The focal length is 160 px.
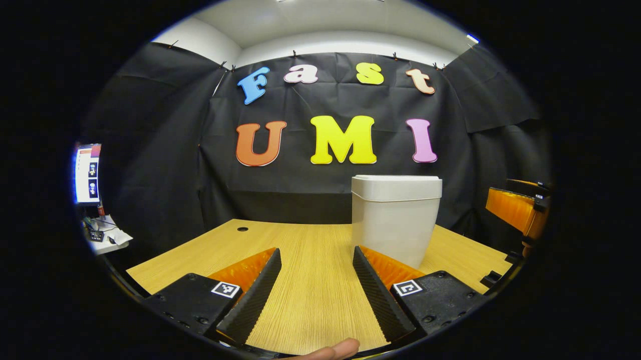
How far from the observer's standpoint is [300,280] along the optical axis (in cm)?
33.1

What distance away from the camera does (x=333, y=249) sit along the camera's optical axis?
0.508 metres

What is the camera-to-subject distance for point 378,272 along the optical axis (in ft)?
0.320

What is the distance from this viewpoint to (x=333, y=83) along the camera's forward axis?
2.549 ft

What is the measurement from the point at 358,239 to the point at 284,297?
0.766ft

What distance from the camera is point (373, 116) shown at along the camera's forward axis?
0.760 m

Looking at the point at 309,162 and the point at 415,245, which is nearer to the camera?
the point at 415,245

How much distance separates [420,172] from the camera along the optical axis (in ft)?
2.384

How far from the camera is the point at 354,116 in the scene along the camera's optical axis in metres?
0.766

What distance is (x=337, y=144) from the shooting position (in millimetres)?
768

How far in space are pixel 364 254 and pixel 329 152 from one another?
68.8 centimetres

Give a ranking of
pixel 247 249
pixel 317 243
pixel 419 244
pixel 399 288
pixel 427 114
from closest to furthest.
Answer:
pixel 399 288, pixel 419 244, pixel 247 249, pixel 317 243, pixel 427 114

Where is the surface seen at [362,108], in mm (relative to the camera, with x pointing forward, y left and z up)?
(770, -243, 469)

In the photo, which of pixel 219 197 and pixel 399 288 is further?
pixel 219 197

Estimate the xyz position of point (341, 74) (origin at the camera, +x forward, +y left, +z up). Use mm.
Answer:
(780, -146, 787)

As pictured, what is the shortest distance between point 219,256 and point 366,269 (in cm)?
49.4

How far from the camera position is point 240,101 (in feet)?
2.597

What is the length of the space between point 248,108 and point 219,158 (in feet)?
1.237

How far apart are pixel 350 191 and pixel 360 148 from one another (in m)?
0.246

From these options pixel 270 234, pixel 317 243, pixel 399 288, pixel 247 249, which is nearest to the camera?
pixel 399 288

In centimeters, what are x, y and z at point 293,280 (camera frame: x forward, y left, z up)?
(33.1, 6.3, -27.7)

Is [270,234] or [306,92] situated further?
[306,92]

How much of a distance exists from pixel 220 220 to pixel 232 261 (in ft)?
1.643
